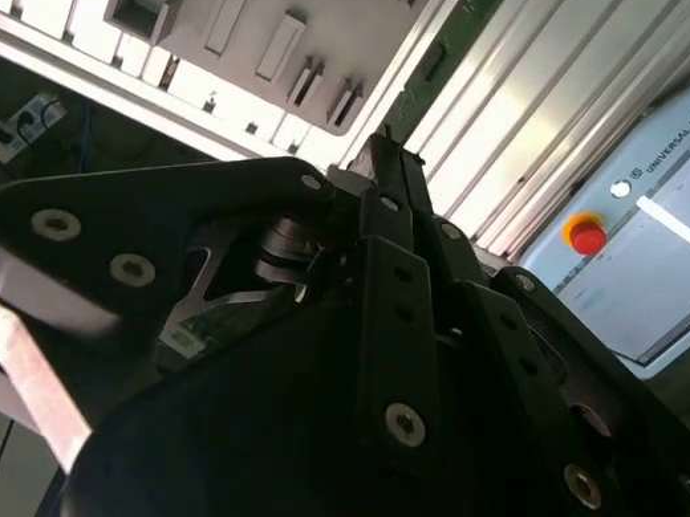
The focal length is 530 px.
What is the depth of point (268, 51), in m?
0.402
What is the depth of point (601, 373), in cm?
10.3
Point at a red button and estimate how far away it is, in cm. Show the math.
Position in the image: (588, 236)
Edge pixels: (575, 250), (599, 226)
Apparent span = √((599 − 575)² + (250 − 226)²) = 34 px
Actual span ≈ 2.8 cm
Distance = focal length × actual span ÷ apparent span = 530 × 2.8 ÷ 34 = 43.6 cm
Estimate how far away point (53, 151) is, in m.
1.358
